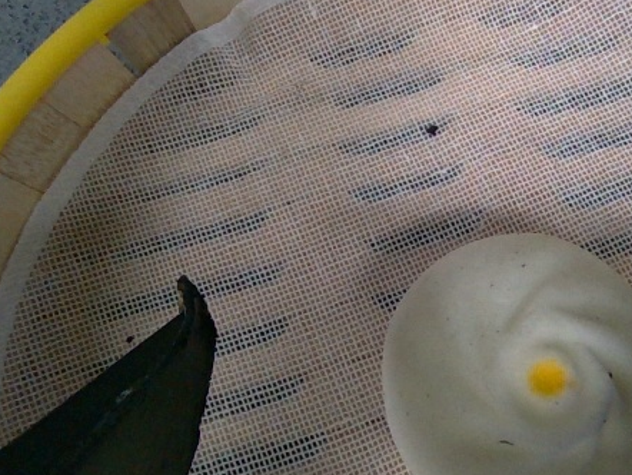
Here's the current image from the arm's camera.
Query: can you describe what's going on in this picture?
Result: a pale, swirled bun with a yellow dot on top sits on a mesh cloth inside what looks like a round steamer basket. a dark gripper finger reaches in from the lower left, and part of the basket's rim with a yellow edge shows in the top left corner.
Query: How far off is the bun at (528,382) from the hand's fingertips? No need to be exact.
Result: 17 mm.
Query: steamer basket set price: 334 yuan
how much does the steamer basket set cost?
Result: 334 yuan
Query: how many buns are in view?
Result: just one
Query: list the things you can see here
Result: a white bun, a mesh cloth, a basket rim with a yellow edge, and a dark gripper finger.
